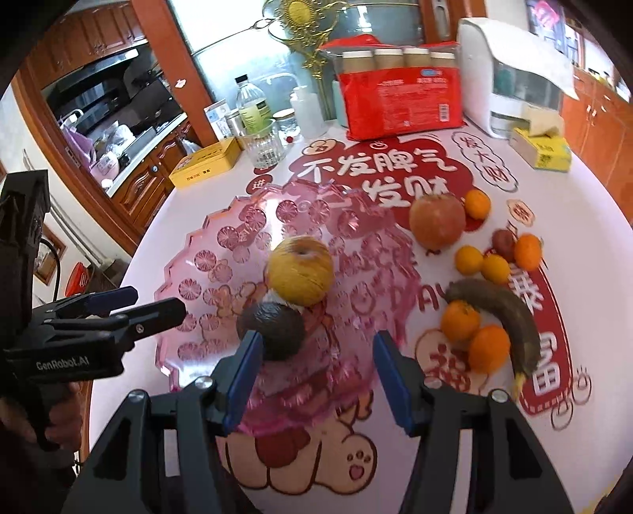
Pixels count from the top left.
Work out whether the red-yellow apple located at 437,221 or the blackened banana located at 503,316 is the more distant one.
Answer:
The red-yellow apple
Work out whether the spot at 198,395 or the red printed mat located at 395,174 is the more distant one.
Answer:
The red printed mat located at 395,174
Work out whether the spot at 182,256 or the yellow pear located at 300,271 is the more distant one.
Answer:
The spot at 182,256
